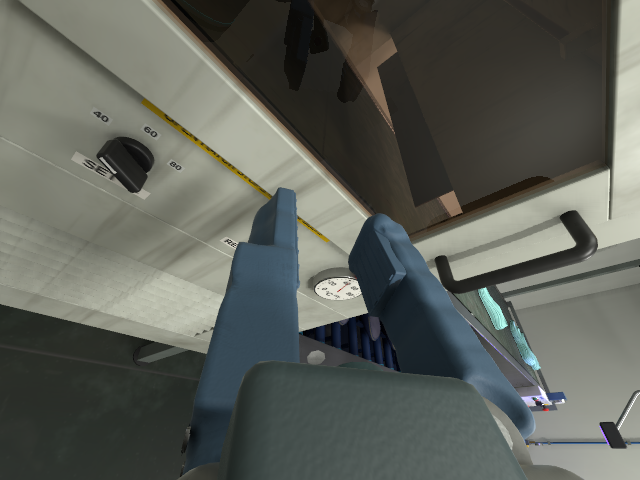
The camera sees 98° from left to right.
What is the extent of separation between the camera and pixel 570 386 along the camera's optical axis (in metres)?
2.667

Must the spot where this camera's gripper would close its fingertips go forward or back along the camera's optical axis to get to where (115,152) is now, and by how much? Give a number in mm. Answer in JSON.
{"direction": "forward", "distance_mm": 54}

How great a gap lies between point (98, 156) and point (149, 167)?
1.41 inches

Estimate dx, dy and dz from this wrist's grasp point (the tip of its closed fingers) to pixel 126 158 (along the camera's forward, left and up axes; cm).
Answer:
(6.4, 13.2, 5.0)

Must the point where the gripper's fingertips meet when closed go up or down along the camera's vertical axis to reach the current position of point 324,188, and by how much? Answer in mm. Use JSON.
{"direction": "up", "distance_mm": 32}

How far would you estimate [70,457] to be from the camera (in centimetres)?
87.1

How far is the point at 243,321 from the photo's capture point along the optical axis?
0.066m

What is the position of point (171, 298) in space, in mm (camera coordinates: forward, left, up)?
(455, 243, -96)

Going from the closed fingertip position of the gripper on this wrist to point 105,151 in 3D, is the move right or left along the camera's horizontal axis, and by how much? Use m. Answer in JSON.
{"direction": "left", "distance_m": 0.136}

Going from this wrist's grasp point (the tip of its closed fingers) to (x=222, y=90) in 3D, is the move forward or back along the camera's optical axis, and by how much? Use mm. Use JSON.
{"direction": "forward", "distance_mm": 22}

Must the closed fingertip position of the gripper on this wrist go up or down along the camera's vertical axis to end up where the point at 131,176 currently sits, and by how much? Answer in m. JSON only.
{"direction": "up", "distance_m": 0.037}

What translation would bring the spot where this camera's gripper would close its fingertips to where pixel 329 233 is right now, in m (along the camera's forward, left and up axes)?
(0.136, -0.026, -0.005)

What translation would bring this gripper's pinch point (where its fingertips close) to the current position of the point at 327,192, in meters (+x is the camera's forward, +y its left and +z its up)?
(0.090, -0.022, 0.029)

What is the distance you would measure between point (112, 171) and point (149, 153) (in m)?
0.030

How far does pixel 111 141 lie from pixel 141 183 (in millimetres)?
35

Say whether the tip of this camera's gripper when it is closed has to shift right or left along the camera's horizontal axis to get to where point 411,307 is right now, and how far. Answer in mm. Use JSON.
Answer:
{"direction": "right", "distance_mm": 51}

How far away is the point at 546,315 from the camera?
303.4 centimetres

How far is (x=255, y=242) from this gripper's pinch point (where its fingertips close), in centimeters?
4.3

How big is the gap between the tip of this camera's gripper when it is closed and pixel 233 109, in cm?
8.9

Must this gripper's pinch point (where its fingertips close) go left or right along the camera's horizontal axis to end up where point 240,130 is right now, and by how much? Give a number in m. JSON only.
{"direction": "left", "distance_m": 0.039}
